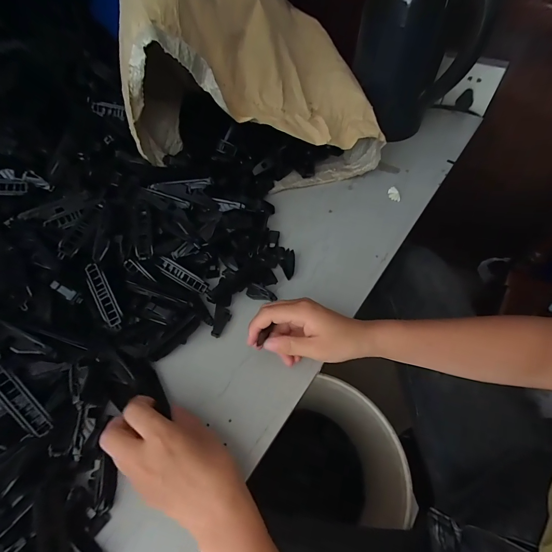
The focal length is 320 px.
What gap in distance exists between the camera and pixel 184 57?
33.9cm

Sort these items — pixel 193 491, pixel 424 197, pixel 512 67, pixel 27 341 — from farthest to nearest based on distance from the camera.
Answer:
pixel 512 67, pixel 424 197, pixel 27 341, pixel 193 491

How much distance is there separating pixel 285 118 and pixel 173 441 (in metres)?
0.426

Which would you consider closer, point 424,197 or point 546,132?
point 424,197

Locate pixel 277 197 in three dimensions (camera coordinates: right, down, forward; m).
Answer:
(0.003, -0.125, 0.508)

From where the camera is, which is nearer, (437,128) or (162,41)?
(162,41)

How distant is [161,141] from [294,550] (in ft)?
1.836

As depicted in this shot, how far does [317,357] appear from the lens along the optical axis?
326 mm

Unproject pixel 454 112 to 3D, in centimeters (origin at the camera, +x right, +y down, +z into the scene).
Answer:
(35.5, -32.5, 63.0)

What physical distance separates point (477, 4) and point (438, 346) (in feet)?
1.456

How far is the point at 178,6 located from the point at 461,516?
0.655m

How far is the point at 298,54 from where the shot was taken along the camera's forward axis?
0.548 metres

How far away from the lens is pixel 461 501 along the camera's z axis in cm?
37.6

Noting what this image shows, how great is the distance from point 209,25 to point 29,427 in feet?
1.572

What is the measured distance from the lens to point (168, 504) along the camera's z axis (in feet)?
0.853

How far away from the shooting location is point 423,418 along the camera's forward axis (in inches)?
18.14

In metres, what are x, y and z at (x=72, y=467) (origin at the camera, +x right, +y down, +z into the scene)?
(-0.197, 0.185, 0.307)

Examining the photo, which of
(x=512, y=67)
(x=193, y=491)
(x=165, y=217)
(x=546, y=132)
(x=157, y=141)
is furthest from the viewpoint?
(x=546, y=132)

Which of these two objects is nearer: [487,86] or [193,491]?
[193,491]

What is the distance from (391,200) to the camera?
1.651 feet

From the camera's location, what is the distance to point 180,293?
1.227 ft

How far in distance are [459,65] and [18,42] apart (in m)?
0.630

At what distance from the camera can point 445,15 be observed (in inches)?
16.82
